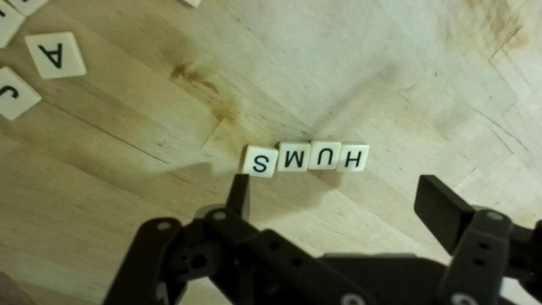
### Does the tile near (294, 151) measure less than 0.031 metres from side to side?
Yes

